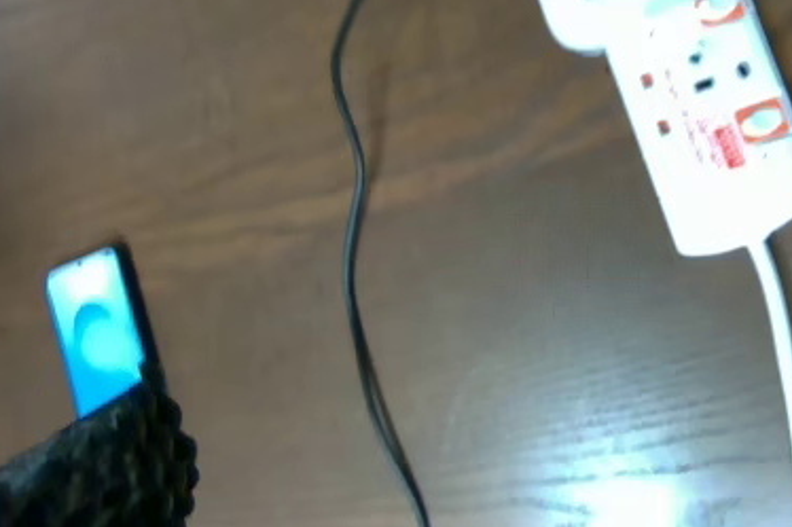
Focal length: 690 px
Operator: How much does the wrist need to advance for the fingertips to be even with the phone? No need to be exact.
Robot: 0.29 meters.
